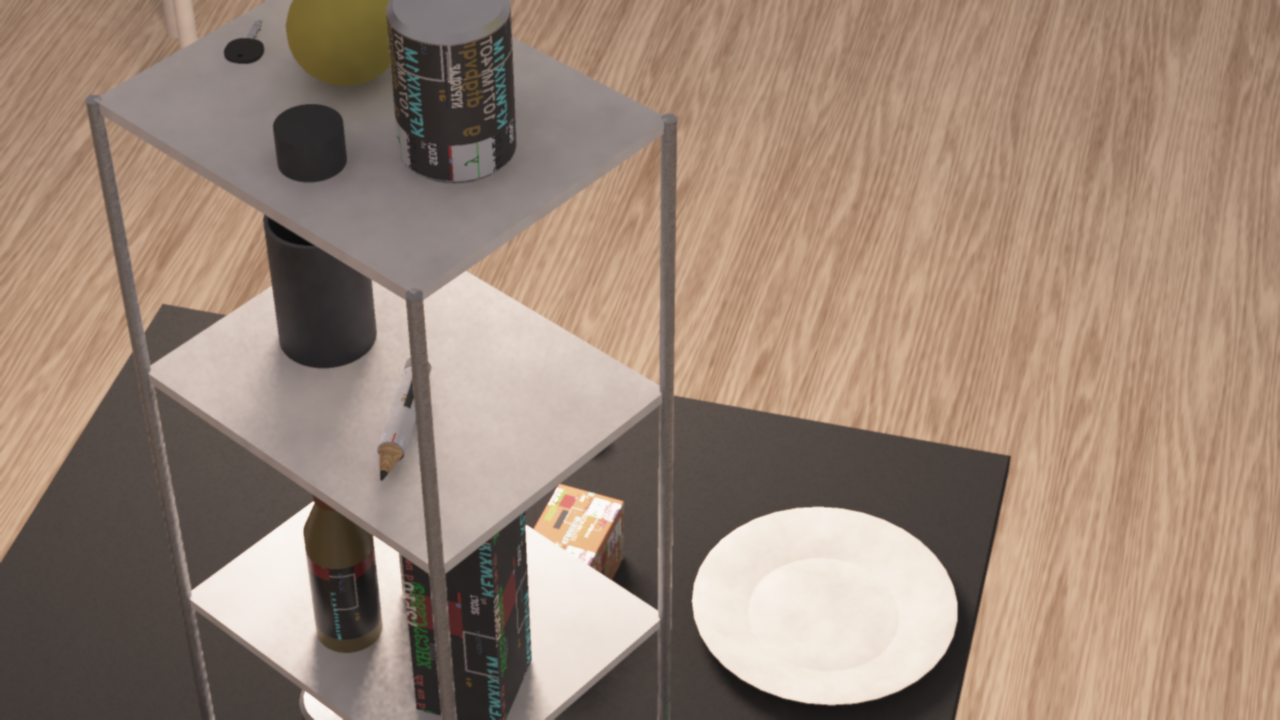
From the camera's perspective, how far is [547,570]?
6.239 feet

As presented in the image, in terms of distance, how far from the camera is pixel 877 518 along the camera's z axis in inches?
88.80

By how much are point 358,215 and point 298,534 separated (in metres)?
0.514

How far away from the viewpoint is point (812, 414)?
345.2 cm

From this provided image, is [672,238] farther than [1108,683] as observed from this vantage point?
No

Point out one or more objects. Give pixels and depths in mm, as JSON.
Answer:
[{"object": "marker", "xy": [398, 423], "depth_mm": 1657}, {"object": "bottle", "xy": [342, 580], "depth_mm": 1786}]

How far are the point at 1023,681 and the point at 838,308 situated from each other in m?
0.743

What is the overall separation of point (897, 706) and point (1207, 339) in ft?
5.281

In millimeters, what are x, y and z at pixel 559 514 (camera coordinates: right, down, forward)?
(-72, 138, 2185)

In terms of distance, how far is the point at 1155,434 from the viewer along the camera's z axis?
3421mm

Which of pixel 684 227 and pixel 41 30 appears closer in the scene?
pixel 684 227

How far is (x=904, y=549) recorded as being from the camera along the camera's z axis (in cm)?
223.2

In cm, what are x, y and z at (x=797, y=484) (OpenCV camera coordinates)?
(14.9, 11.8, 231.6)

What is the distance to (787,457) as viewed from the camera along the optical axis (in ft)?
7.686

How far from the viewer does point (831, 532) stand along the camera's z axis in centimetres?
225.2

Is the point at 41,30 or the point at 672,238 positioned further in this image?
the point at 41,30

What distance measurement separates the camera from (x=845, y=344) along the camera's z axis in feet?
11.686

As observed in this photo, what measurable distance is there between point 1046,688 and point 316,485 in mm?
1648
